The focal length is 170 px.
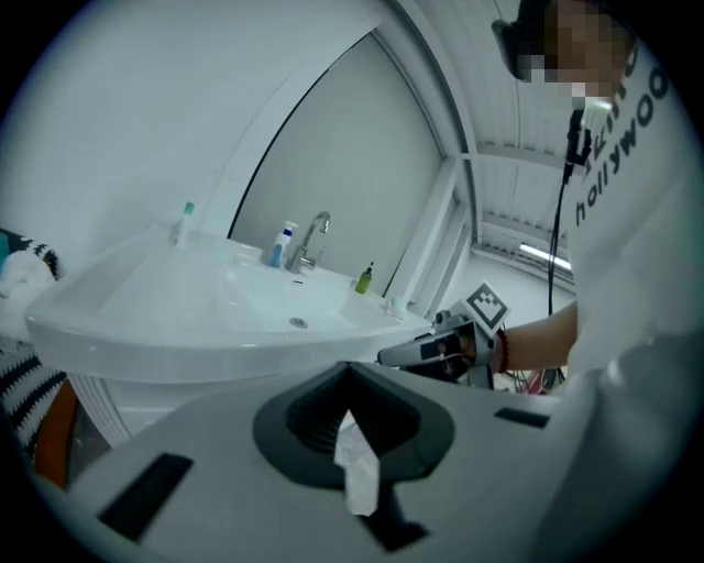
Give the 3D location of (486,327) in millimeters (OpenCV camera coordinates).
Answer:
(165, 56, 163)

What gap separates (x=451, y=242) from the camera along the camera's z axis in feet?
7.746

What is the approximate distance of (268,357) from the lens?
0.564ft

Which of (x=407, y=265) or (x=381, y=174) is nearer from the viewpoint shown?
(x=381, y=174)

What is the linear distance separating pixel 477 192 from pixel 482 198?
43.9 cm

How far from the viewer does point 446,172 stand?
157.0cm

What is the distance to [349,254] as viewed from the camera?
1175mm

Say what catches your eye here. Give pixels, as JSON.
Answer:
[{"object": "basin", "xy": [220, 308]}]

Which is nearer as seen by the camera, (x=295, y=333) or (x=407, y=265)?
(x=295, y=333)

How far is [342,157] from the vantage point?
32.68 inches

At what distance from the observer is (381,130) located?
0.905m

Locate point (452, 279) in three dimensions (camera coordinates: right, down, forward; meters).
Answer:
(2.074, -0.028, 3.055)

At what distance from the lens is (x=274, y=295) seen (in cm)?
53.1

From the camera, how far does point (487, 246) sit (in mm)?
3451

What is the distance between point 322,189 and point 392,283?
1.256 m

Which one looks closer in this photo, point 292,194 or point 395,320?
point 395,320

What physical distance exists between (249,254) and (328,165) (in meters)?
0.654

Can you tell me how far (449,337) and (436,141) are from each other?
2.149 m
